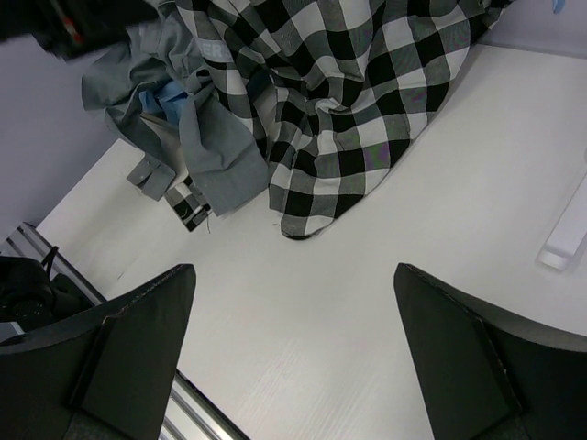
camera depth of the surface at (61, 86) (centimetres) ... 69.3
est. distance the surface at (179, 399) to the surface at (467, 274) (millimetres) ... 408
